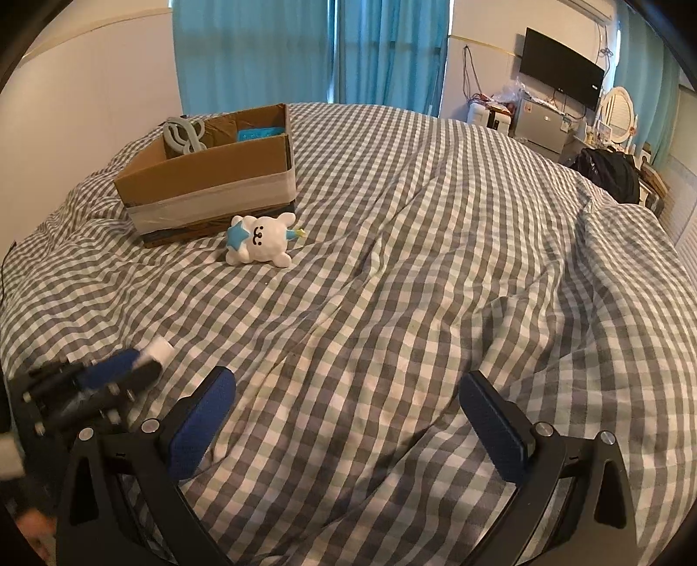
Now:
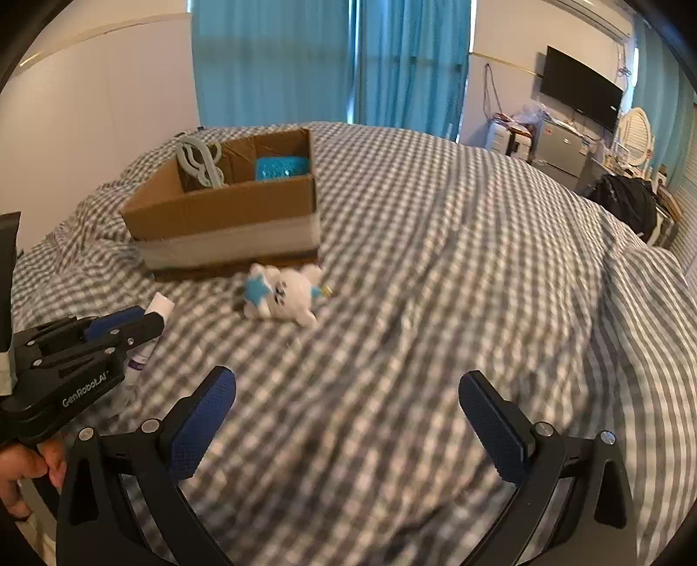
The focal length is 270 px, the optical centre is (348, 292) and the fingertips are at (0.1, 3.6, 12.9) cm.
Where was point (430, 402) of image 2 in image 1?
[400, 321]
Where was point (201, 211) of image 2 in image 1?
[188, 172]
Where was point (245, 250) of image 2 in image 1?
[228, 207]
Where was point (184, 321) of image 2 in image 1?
[171, 272]
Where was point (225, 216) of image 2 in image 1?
[209, 175]
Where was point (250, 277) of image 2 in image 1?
[231, 226]
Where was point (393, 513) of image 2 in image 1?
[370, 437]
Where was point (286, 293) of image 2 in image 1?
[263, 235]
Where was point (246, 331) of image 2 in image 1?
[227, 274]
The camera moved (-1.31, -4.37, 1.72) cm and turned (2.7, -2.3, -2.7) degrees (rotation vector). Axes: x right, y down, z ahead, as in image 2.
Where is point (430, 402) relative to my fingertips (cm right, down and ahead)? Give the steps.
Same point in image 1: (400, 321)
Lens distortion: too large to triangulate
Estimated depth ≈ 17.0 cm
Right of the camera ≈ 5.7 cm
Down from the camera ≈ 7.6 cm
Offset = (right, down, depth) - fingertips = (5.7, 7.6, 17.0) - (0.1, 3.6, 12.9) = (5.6, 4.0, 4.1) cm
Would closing now pinch that exact spot? no
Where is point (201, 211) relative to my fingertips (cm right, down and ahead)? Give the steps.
Same point in image 1: (188, 172)
Lens distortion: too large to triangulate
Estimated depth ≈ 21.0 cm
Right of the camera ≈ -13.3 cm
Down from the camera ≈ -7.3 cm
Offset = (right, down, depth) - fingertips = (-13.3, -7.3, 21.0) - (0.1, 3.6, 12.9) = (-13.4, -10.9, 8.1) cm
Would closing now pinch that exact spot? no
